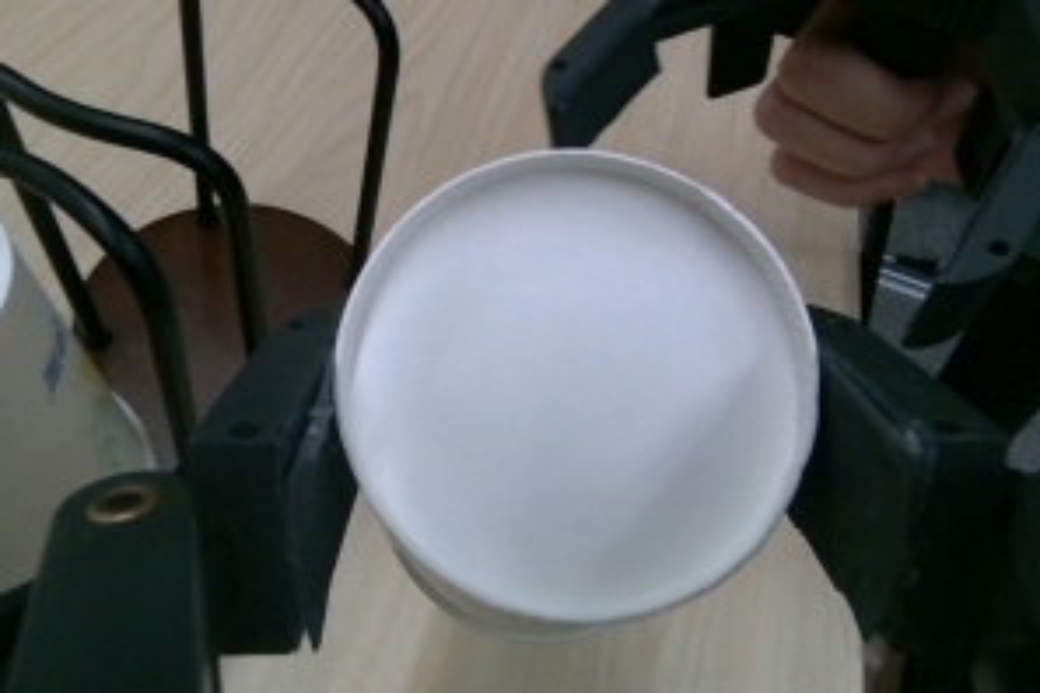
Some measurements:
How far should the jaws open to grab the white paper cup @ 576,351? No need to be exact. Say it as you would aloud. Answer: Two inches
